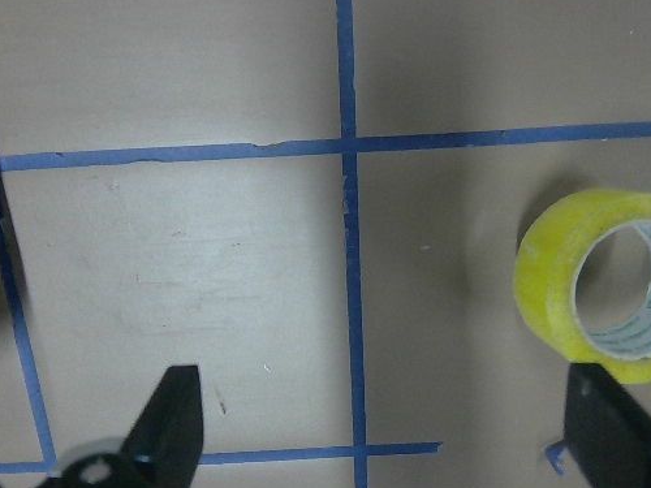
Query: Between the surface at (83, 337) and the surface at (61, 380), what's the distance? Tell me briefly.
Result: About 4.0 centimetres apart.
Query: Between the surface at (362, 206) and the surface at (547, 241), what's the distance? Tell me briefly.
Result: About 11.9 centimetres apart.
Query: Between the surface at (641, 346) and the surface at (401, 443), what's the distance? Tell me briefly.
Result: About 18.9 centimetres apart.
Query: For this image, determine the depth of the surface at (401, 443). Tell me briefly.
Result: Depth: 46.7 centimetres.
